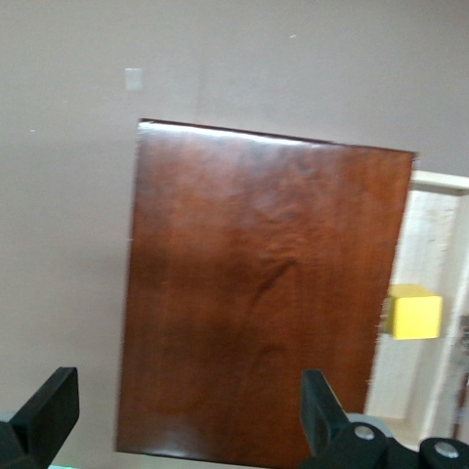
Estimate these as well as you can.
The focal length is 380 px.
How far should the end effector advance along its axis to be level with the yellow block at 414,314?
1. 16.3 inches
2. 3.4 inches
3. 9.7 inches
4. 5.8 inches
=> 3
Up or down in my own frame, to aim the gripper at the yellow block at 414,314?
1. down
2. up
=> 1
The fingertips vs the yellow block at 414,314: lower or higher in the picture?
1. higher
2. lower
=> 2
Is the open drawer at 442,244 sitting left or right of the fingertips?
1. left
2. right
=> 2
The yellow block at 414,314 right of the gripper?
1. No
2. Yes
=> 2
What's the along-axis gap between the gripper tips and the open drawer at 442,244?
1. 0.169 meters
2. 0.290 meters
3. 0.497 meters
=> 2
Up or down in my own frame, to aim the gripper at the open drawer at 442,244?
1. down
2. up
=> 2
